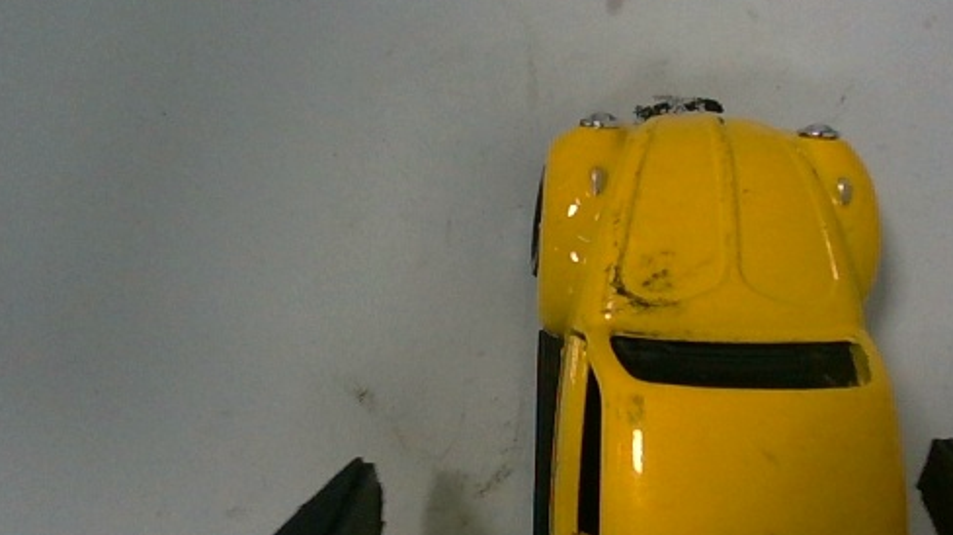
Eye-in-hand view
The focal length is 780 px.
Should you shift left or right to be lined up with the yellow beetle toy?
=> Right.
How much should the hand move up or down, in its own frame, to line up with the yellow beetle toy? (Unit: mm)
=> 10 mm up.
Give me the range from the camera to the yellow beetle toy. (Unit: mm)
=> Approx. 86 mm.
